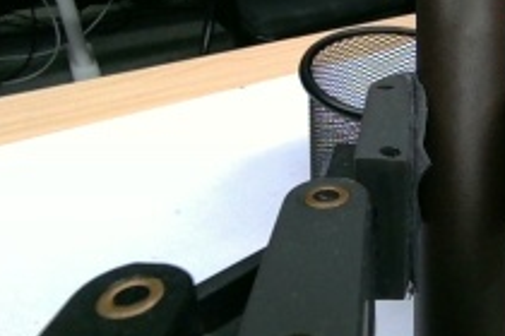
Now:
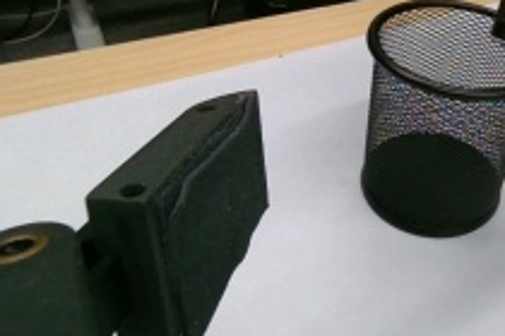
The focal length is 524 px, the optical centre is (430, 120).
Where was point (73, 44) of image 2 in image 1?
[70, 82]
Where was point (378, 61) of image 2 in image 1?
[309, 90]
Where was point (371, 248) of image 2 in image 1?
hidden
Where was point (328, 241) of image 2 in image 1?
hidden
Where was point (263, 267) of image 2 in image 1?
hidden
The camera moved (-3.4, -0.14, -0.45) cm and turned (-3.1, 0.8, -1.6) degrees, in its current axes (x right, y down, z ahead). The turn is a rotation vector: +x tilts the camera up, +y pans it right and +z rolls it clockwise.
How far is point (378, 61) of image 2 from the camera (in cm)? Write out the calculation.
Same point in image 1: (309, 90)
Lens distortion: small
Corrected for the turn = (309, 90) rotated by (3.1, -0.8, 1.6) degrees = (302, 58)
Disparity in x = 302 - 378 = -76 px
Pixels from centre = 302 - 430 = -128 px
Depth = (focal length * move right - pixels from centre * move ahead) / disparity = (524 * (-3.4) - (-128) * (-0.45)) / (-76) = (-1781.6 - 57.6) / (-76) = -1839.2 / (-76) = 24.2 cm
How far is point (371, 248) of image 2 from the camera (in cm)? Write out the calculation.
Same point in image 1: hidden, so can't triangulate
Depth by eye ~ 27.1 cm
